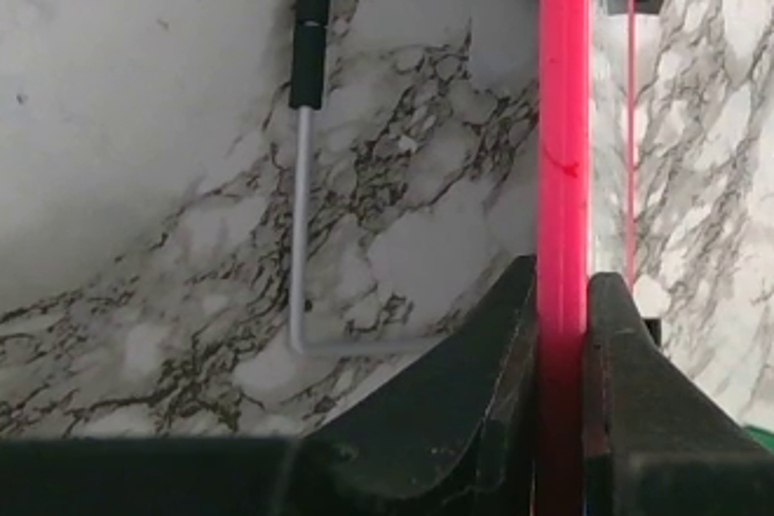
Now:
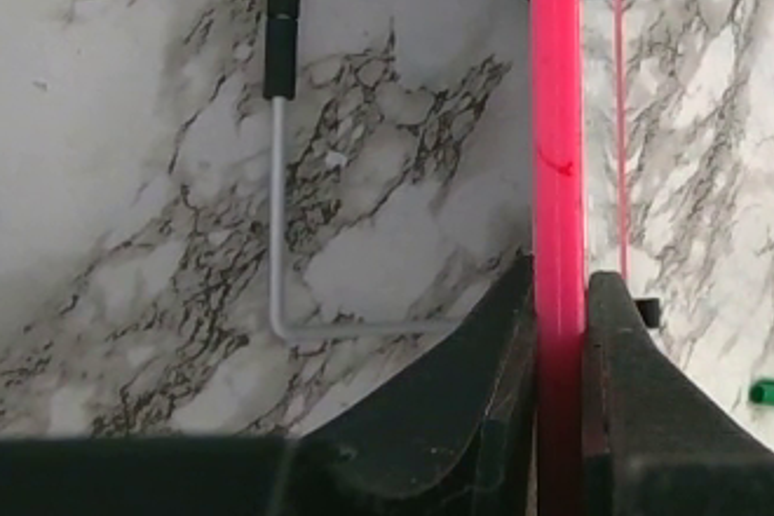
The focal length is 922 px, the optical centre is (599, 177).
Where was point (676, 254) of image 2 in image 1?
[685, 290]
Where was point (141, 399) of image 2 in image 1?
[210, 348]
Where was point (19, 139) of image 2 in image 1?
[137, 72]
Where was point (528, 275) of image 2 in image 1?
on the gripper
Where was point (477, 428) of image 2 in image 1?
on the gripper
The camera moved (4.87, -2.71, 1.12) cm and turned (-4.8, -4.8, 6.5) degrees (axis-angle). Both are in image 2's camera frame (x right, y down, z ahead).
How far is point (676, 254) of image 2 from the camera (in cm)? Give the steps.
Same point in image 1: (685, 290)
Lens distortion: small
Without the rotation = (685, 290) rotated by (4.8, 4.8, -6.5) degrees = (771, 198)
Shift in x = 771 - 676 = 95 px
Pixels from centre = 771 - 599 = 172 px
Depth = (focal length × move right - pixels from centre × move ahead) / shift = (922 × 4.87 - 172 × 1.12) / 95 = (4490.14 - 192.64) / 95 = 4297.5 / 95 = 45.2 cm
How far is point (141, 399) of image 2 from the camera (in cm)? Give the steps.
Same point in image 1: (210, 348)
Lens distortion: small
Without the rotation = (210, 348) rotated by (4.8, 4.8, -6.5) degrees = (319, 302)
Shift in x = 319 - 141 = 178 px
Pixels from centre = 319 - 599 = -280 px
Depth = (focal length × move right - pixels from centre × move ahead) / shift = (922 × 4.87 - (-280) × 1.12) / 178 = (4490.14 - (-313.6)) / 178 = 4803.74 / 178 = 27.0 cm
